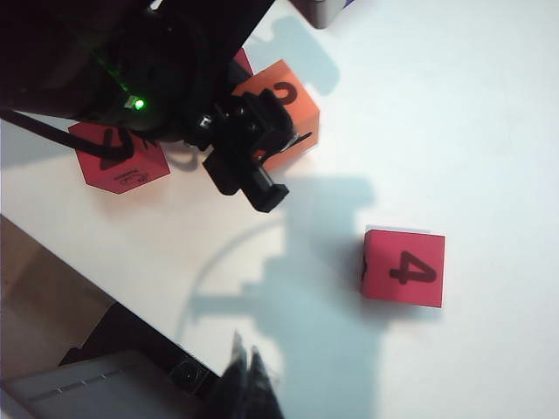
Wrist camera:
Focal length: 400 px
- the red block at pixel 404,262 lateral offset from jaws: Right by 3.5 inches
- the red block at pixel 404,262 along-axis distance ahead of gripper: 6.2 inches
- the orange block at pixel 278,78 vertical displacement from end effector boresight, wrist camera: Up by 0.5 inches
